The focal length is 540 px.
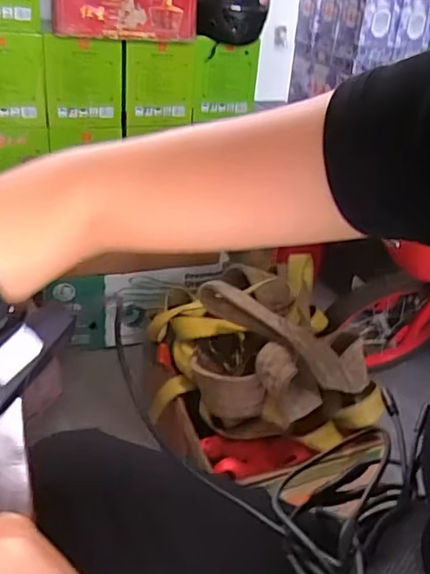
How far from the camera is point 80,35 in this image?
1.372 meters

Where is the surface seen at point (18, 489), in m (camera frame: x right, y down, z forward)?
(-0.112, 0.115, 0.331)

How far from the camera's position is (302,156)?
24.9 cm

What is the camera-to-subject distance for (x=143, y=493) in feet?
1.737

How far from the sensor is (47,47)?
54.70 inches

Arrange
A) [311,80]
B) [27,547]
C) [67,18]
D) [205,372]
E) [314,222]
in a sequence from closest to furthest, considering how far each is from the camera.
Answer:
[27,547] < [314,222] < [205,372] < [67,18] < [311,80]

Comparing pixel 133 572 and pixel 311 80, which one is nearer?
pixel 133 572

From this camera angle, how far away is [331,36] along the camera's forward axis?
66.41 inches

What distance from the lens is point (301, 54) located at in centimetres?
183.3

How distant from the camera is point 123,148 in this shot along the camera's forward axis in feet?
0.988

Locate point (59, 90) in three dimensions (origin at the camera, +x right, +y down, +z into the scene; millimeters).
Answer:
(-428, -542, 1467)

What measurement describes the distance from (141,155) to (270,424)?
0.789 meters

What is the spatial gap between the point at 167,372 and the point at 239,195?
960 millimetres

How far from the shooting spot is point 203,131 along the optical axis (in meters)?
0.283

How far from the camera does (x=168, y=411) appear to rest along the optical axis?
1069mm

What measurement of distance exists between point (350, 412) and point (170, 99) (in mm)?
1034

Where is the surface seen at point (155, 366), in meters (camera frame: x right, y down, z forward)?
(-0.128, 0.168, 1.208)

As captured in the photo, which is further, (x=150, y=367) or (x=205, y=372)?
(x=150, y=367)

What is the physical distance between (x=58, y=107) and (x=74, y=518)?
4.099 ft

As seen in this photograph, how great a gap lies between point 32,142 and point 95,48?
327mm

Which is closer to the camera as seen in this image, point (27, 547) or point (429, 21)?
point (27, 547)

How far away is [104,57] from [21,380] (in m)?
1.334

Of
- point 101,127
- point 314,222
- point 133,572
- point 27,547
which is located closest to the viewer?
point 27,547
